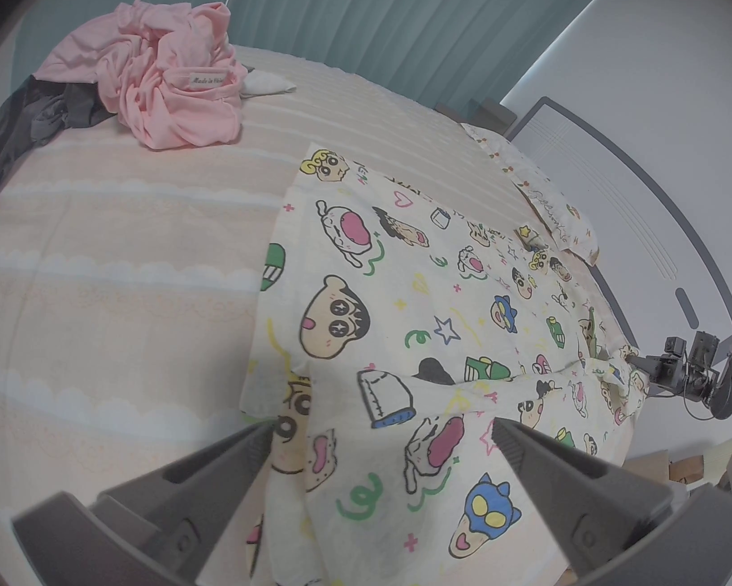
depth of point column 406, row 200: 239 millimetres
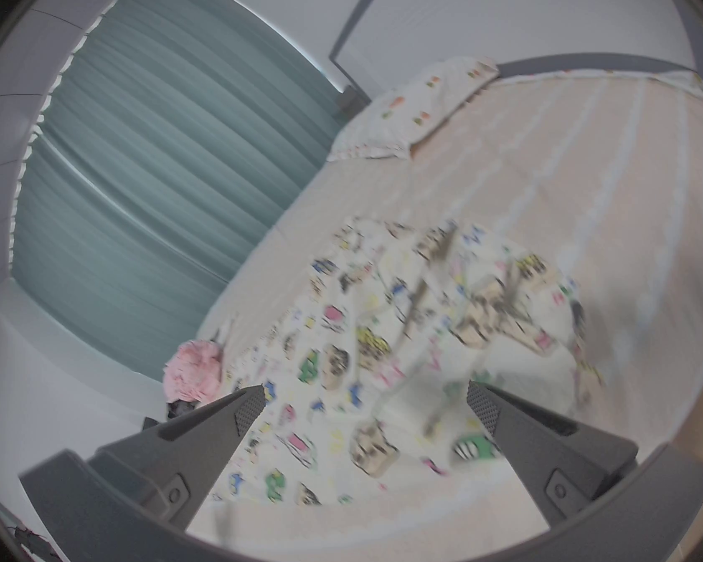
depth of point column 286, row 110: 1215 millimetres
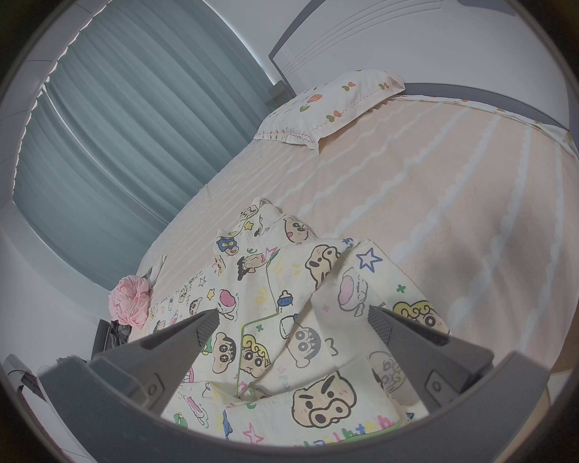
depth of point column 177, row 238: 668 millimetres
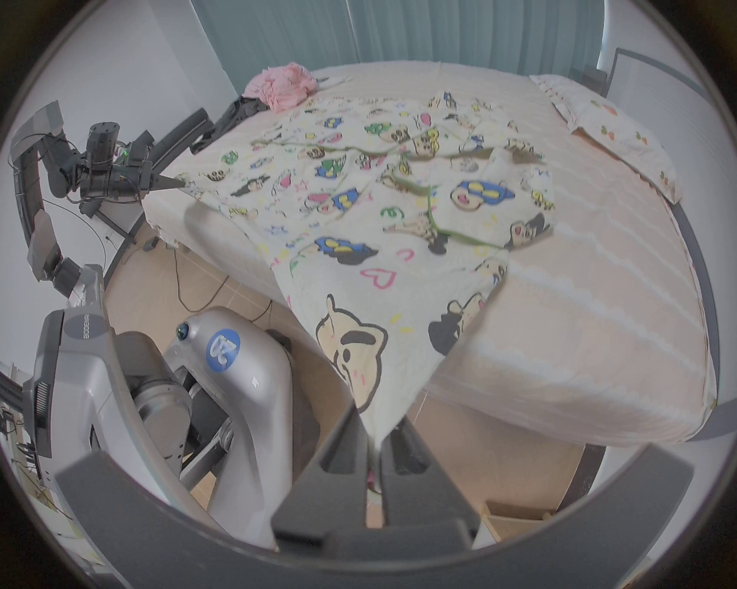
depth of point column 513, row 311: 142 millimetres
